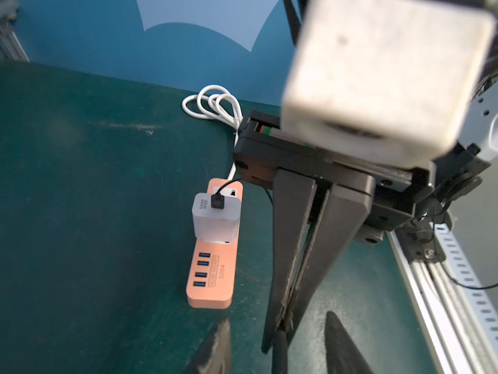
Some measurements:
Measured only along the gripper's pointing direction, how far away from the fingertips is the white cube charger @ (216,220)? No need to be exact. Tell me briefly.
138 mm or so.

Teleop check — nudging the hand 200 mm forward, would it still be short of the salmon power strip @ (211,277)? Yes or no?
no

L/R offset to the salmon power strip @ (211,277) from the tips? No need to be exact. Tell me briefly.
Estimate: 72 mm left.

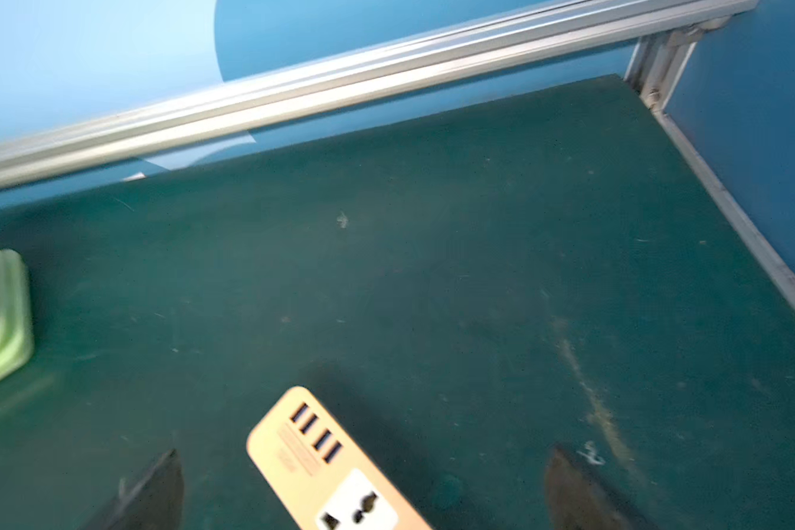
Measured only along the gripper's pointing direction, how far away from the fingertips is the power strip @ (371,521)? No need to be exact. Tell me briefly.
68 mm or so.

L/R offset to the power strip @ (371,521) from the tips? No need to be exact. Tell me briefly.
Estimate: 7 mm right.

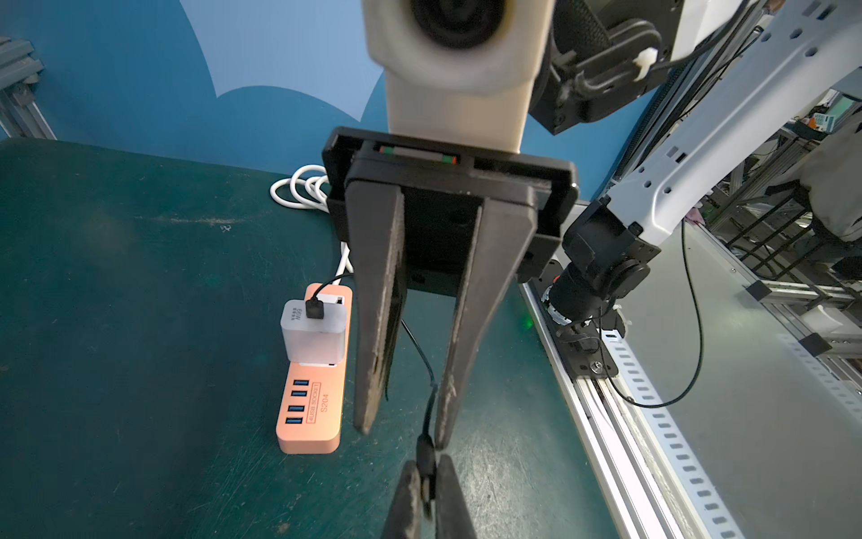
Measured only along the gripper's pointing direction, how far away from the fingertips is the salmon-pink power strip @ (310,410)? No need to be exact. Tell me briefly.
118 mm or so.

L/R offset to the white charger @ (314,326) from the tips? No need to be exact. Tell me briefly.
Estimate: 90 mm left.

